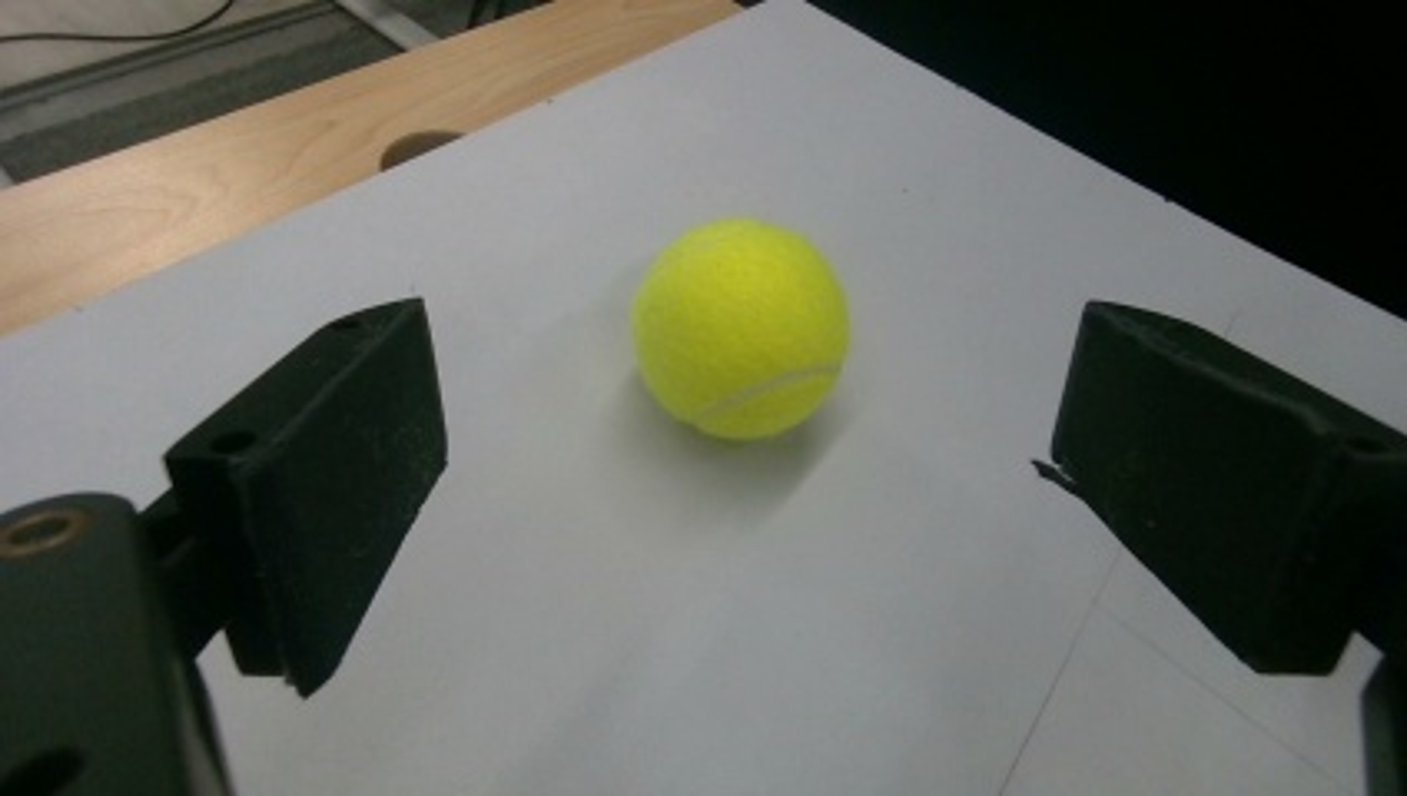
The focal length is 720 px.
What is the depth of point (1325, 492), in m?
0.062
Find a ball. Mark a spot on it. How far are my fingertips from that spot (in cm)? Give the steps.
Where the fingertips would meet: at (734, 366), depth ≈ 10.8 cm
Ball: at (741, 330), depth ≈ 19.2 cm
Forward = object depth − fingertip depth = 19.2 − 10.8 = 8.4 cm
Right of the fingertips ≈ 0.6 cm
Down from the fingertips ≈ -1.4 cm
Straight-line distance = √(forward² + right² + down²) = √(8.4² + 0.6² + (-1.4)²) = 8.5 cm
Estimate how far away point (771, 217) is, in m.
0.313
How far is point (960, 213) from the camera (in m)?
0.338
